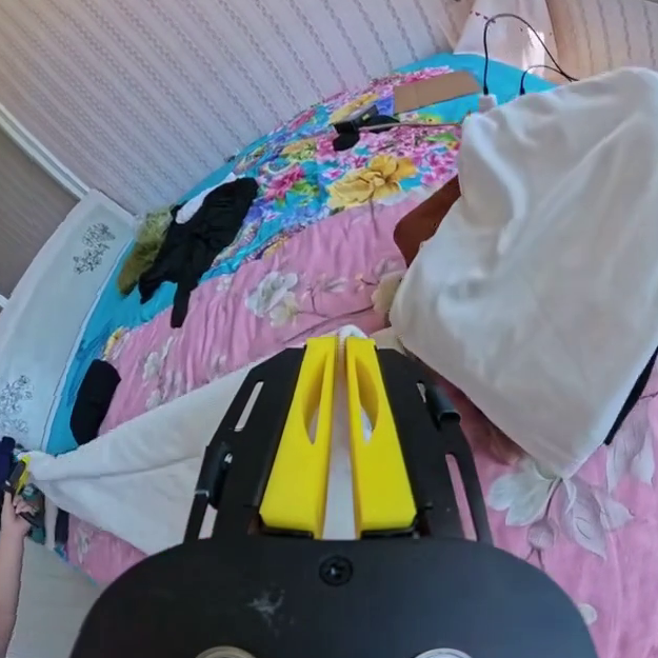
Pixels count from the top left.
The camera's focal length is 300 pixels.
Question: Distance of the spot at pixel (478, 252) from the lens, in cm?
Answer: 24.7

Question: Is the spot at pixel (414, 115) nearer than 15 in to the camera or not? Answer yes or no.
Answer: no

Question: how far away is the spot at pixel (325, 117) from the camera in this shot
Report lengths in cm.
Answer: 112.6

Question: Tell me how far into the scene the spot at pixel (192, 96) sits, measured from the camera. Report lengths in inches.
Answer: 48.8

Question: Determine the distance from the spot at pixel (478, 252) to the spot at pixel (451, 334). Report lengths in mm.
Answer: 81

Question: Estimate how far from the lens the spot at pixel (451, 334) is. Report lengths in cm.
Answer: 24.9

